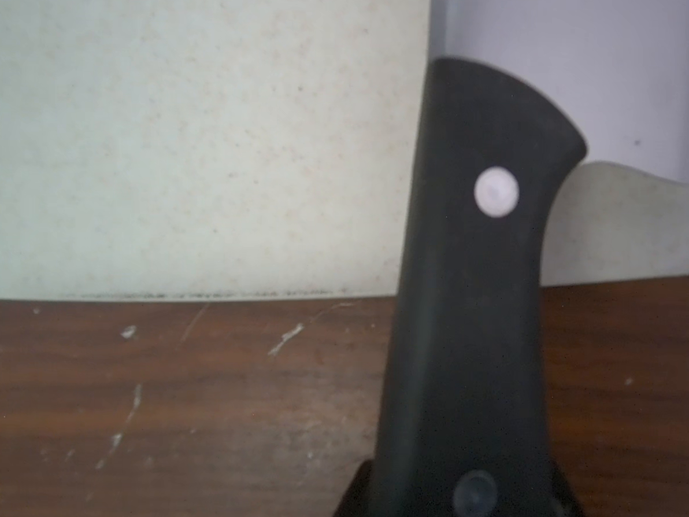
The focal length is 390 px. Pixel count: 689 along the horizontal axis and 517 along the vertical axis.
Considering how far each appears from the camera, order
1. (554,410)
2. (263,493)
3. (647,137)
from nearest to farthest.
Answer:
(647,137)
(554,410)
(263,493)

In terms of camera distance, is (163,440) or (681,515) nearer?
(681,515)

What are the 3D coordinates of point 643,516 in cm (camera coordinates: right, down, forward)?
(7.2, 6.0, 8.2)

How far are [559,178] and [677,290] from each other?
51mm

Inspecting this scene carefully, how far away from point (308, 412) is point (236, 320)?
0.099 feet

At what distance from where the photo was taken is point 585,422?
0.289 feet

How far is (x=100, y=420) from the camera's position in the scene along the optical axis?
130mm

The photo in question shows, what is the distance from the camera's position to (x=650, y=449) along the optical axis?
3.23 inches

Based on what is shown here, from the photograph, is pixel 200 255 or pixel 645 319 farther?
pixel 200 255

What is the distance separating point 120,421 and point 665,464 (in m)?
0.145

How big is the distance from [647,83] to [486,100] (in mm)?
35

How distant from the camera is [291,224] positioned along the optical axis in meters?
0.108

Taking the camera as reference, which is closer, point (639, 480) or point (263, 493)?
point (639, 480)

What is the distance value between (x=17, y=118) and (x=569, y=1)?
0.496 ft

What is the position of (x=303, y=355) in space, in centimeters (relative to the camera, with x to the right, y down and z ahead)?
(-0.9, 2.4, 11.0)

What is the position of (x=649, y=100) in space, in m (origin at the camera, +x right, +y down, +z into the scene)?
(0.060, -0.030, 0.065)

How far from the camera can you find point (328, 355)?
0.108m

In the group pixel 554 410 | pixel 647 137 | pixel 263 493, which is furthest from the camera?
pixel 263 493

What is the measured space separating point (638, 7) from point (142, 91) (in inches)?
4.95

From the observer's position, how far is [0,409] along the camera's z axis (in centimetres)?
14.1

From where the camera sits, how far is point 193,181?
0.118 metres

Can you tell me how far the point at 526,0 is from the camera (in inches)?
2.61

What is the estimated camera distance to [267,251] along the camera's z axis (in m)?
0.111
